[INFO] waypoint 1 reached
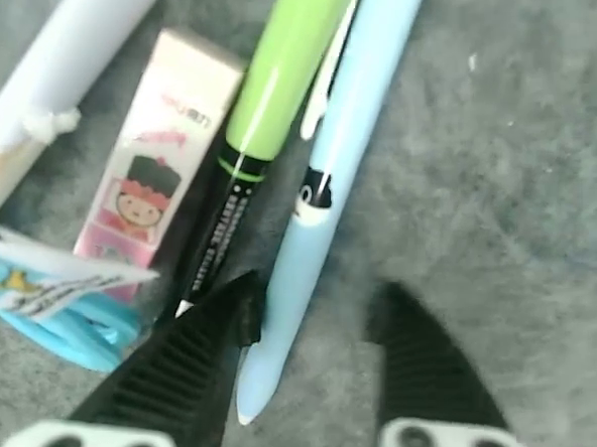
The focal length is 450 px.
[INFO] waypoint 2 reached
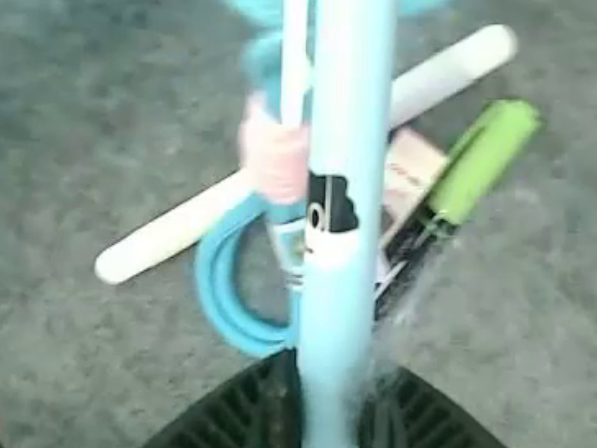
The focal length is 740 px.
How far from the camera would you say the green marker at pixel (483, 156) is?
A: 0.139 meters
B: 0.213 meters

B

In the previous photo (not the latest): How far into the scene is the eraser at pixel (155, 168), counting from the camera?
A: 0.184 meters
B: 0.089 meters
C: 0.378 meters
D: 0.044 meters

B

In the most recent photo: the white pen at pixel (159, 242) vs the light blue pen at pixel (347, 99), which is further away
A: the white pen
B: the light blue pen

A

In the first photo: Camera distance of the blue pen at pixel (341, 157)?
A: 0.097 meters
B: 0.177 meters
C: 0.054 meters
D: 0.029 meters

A

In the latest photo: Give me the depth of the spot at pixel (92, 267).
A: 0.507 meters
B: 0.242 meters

B

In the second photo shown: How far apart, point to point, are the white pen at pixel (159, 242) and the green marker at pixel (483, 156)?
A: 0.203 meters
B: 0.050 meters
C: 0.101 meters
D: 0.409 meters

C

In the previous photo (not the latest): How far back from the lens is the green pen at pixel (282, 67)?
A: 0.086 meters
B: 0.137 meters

A

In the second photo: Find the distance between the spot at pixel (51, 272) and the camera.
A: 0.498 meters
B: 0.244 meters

B

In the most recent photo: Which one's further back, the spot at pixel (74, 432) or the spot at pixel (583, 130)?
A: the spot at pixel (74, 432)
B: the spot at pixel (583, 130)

A

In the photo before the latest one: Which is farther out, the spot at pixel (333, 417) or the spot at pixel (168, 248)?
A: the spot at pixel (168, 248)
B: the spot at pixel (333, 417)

B

